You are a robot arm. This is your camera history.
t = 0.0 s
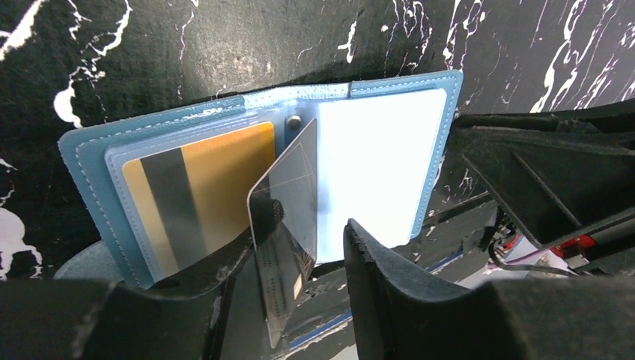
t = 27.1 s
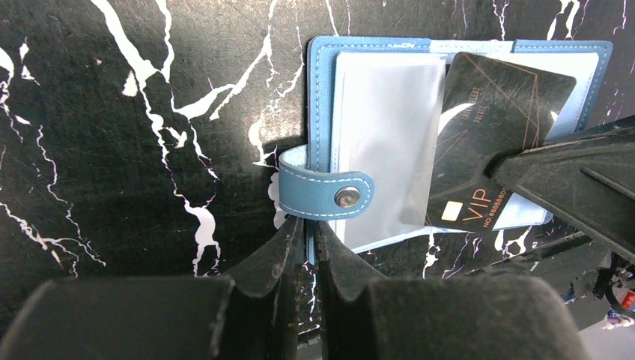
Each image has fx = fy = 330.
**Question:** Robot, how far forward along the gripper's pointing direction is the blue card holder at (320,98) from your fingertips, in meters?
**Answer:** Along where the gripper points, the separation between its tips and the blue card holder at (320,98) is 0.025m.

